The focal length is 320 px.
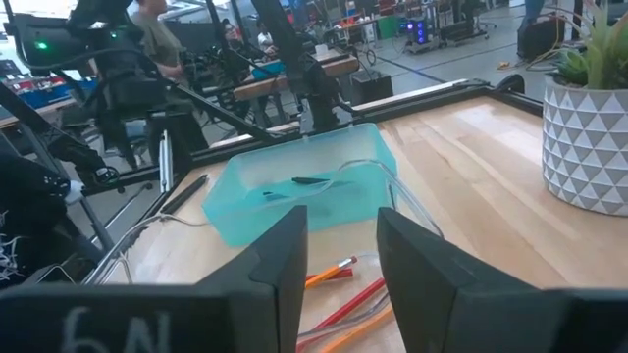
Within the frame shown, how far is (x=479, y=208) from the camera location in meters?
0.373

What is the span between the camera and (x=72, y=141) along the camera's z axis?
2.354 ft

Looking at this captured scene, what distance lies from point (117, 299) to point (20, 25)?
53.3 cm

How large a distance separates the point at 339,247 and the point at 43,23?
1.554 feet

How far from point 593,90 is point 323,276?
298 millimetres

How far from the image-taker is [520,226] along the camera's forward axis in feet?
1.077

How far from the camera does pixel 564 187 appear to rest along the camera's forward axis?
0.339 m

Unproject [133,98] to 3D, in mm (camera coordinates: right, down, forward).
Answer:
(-258, -111, 453)

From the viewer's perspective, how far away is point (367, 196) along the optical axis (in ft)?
1.286

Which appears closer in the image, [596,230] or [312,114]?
[596,230]

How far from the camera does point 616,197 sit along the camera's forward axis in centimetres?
30.0

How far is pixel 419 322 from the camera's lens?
70 mm

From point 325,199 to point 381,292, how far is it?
0.437 ft

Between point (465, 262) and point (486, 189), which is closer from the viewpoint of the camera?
point (465, 262)

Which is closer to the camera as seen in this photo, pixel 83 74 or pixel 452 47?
pixel 83 74

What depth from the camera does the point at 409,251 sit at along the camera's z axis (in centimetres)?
7.3

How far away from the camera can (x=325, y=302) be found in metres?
0.302

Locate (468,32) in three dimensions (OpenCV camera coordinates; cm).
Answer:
(214.7, -198.2, 436.7)

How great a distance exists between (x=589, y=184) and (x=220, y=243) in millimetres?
433

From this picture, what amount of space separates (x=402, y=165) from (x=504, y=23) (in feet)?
16.261

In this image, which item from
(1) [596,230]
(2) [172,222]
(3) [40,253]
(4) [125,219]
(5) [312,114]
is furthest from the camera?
(5) [312,114]

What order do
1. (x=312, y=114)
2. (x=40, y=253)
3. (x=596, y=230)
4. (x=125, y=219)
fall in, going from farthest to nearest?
1. (x=312, y=114)
2. (x=125, y=219)
3. (x=40, y=253)
4. (x=596, y=230)

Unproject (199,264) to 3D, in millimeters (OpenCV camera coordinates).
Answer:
(-148, 115, 411)
